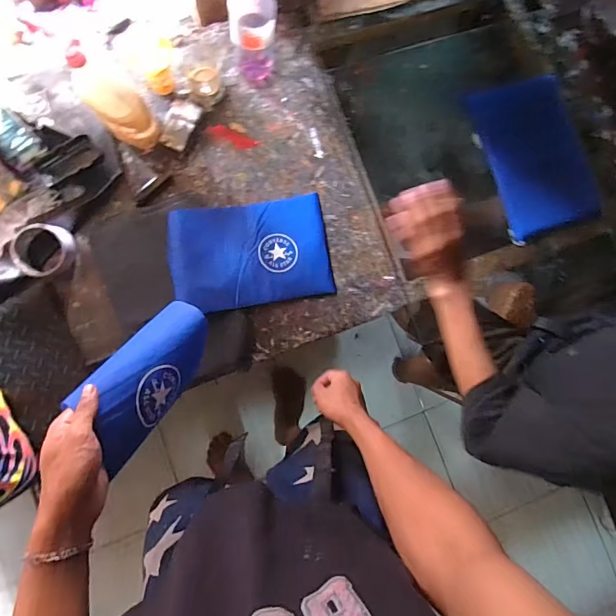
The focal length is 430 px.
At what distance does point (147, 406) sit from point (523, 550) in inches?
56.42

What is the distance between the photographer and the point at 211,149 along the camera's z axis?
77.4 cm

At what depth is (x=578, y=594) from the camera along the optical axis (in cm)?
137.4

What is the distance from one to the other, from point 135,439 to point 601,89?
3.382ft

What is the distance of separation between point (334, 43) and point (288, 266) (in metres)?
0.434

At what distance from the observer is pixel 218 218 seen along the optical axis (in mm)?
763

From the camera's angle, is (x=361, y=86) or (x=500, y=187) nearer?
(x=500, y=187)

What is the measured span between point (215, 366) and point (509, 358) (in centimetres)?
55.3

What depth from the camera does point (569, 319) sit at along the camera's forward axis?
0.779 meters

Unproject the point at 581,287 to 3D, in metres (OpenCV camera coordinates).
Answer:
(0.497, -0.039, 0.779)

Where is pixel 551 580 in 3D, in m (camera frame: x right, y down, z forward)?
(0.745, 0.826, 1.392)

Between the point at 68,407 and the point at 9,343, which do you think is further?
the point at 9,343

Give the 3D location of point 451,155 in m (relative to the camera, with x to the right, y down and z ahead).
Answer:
(0.381, -0.407, 1.106)

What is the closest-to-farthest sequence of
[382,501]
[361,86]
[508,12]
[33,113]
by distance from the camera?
[382,501]
[33,113]
[508,12]
[361,86]

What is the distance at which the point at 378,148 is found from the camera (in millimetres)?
1195

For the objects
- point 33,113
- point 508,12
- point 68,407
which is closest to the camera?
point 68,407

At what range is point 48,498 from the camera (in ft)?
1.315

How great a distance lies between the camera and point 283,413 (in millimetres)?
1355

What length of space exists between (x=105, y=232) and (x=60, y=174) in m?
0.118

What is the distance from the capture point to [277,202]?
0.779m

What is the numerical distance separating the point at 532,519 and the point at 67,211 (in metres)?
1.571

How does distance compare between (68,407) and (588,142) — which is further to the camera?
(588,142)

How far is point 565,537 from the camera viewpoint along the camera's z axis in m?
1.411
